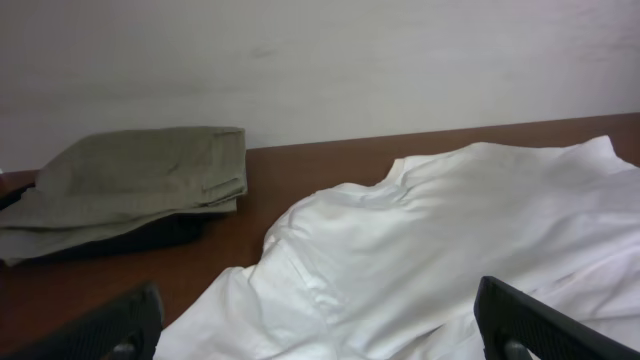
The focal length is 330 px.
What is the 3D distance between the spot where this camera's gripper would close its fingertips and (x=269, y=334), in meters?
0.21

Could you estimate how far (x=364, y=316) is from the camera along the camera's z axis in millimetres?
287

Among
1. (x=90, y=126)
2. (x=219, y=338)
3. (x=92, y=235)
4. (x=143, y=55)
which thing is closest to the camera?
(x=219, y=338)

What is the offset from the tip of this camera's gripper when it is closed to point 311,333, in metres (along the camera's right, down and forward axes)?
(-0.008, 0.096, 0.180)

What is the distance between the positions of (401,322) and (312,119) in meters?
0.41

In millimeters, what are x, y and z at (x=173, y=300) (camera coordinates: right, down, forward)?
(-145, 117, 315)

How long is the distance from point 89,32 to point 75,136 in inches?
7.49

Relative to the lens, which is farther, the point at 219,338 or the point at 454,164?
the point at 454,164

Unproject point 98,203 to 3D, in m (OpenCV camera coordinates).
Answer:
(-0.262, 0.026, 0.378)

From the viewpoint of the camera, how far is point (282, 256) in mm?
332

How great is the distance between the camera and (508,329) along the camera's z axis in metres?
0.08

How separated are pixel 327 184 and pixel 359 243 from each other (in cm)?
13.9

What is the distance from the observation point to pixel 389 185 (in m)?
0.47

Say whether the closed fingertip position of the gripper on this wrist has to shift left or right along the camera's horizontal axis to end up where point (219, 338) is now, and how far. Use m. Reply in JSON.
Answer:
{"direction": "left", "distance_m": 0.086}

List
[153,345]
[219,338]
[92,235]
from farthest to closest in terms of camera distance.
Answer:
[92,235] > [219,338] > [153,345]

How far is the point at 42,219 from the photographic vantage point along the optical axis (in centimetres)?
36.2

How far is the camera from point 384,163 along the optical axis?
1.765 ft

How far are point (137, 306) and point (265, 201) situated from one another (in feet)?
1.24

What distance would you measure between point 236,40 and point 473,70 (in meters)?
0.42

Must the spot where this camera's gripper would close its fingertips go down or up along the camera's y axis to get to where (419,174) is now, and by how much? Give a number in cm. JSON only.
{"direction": "up", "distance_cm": 4.3}

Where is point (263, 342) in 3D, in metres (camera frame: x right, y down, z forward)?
(-0.049, 0.135, 0.270)

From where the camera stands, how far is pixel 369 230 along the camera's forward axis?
386 millimetres

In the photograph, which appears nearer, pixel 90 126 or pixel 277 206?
pixel 277 206

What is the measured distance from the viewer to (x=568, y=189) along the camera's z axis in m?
0.44

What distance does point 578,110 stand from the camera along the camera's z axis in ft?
2.12

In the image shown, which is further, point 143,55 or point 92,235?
point 143,55

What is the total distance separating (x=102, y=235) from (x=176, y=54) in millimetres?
319
